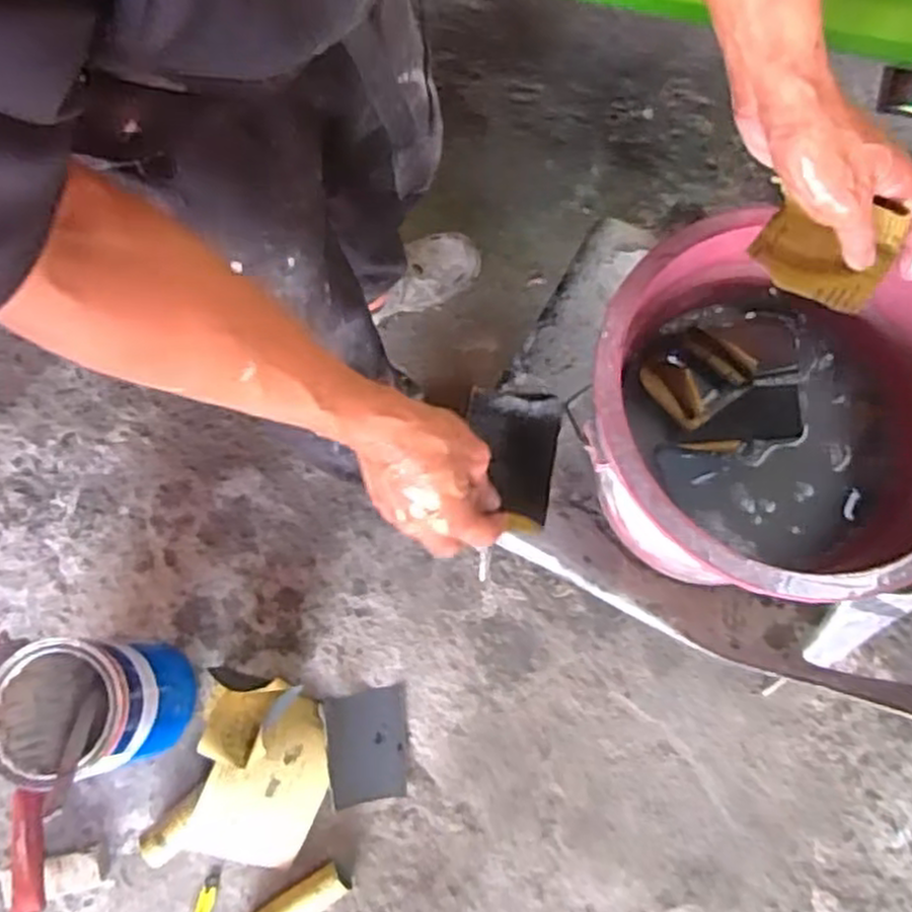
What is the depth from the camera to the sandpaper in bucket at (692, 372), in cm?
60.9
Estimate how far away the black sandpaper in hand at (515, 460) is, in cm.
59.3
